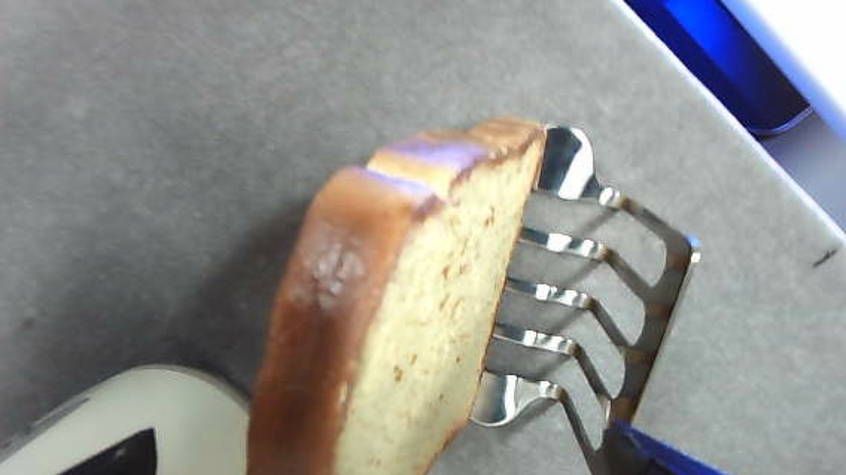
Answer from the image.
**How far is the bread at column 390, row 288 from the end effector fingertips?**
I estimate 3.4 centimetres.

